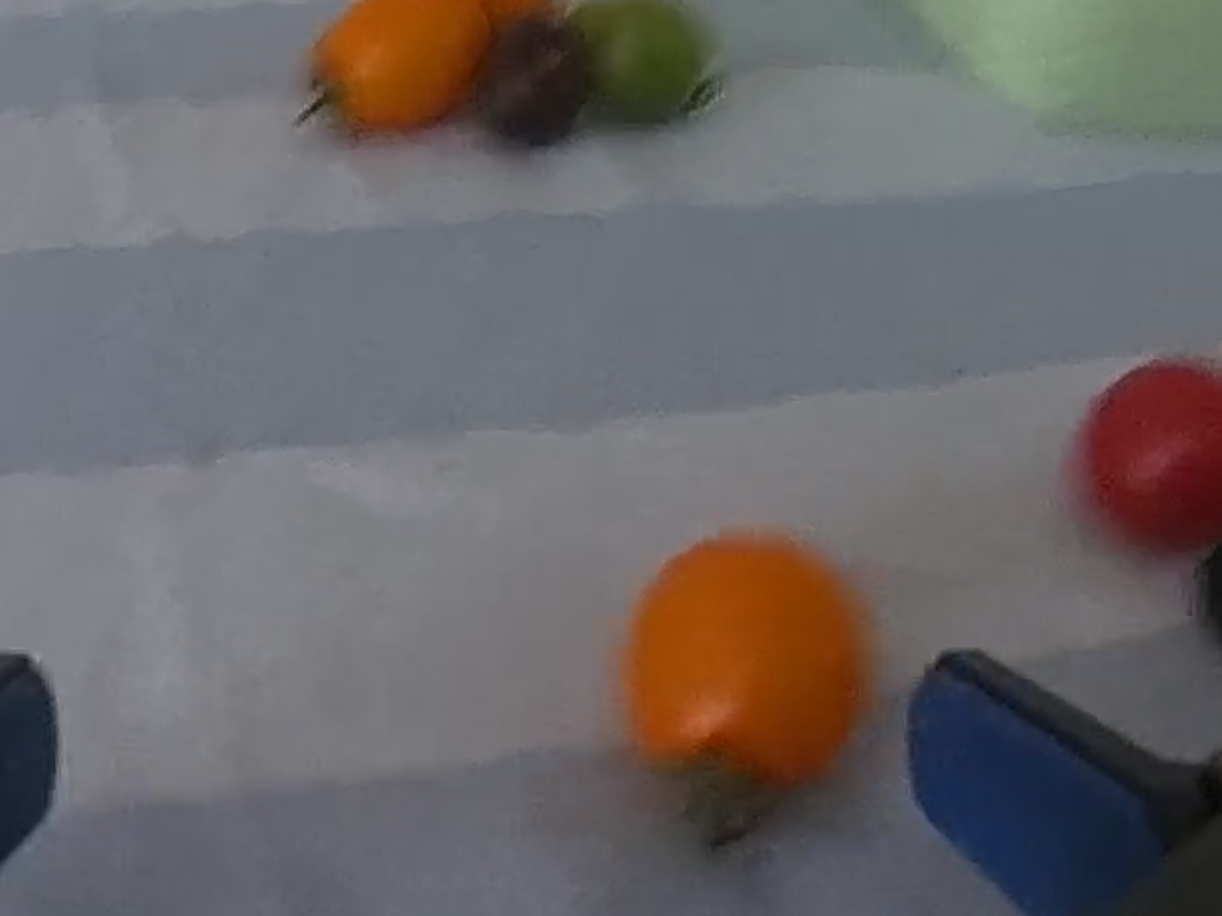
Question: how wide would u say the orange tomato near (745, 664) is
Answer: 3.0 cm

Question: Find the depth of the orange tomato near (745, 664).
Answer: 15.6 cm

